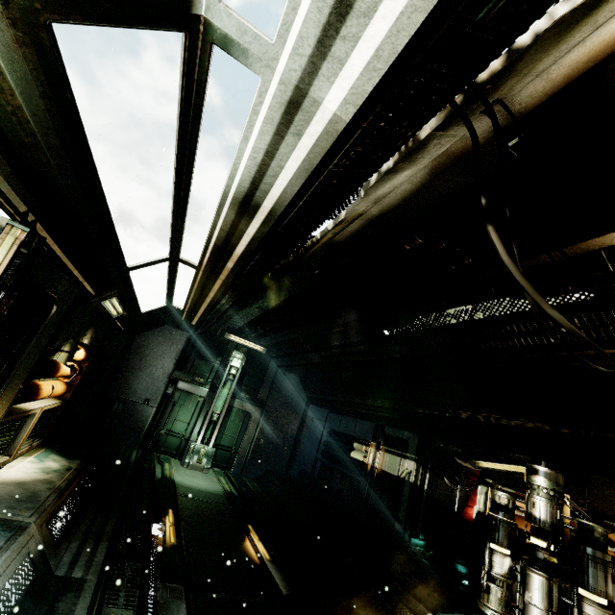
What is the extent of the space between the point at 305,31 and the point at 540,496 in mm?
5741

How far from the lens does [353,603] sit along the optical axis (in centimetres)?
501

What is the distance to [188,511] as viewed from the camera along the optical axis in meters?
6.46

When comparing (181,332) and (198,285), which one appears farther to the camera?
(181,332)

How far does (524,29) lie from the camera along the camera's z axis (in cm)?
145

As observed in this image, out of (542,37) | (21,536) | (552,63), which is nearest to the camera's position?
(542,37)

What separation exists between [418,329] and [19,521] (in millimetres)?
5876

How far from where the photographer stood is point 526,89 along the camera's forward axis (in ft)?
6.42

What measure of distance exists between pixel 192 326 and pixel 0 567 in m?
7.20

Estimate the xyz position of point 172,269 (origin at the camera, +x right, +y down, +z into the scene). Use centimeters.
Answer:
(-230, -65, 525)

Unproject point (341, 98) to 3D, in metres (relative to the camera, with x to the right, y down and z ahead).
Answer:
(0.19, -1.16, 1.70)

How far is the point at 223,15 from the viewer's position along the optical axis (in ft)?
4.95

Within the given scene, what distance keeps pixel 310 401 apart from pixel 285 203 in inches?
428

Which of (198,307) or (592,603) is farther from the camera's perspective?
(198,307)

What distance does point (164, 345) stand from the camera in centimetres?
1085

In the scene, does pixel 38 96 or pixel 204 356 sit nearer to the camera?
pixel 38 96

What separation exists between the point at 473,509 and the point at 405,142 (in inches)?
365

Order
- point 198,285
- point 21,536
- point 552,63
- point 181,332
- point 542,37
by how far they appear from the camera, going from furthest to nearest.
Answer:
point 181,332
point 198,285
point 21,536
point 552,63
point 542,37

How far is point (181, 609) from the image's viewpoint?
3.55m

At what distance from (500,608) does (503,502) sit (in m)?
1.27

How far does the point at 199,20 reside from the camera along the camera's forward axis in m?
1.56

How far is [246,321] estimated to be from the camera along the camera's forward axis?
10.8m

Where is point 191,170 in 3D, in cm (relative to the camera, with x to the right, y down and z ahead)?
(-101, -119, 267)
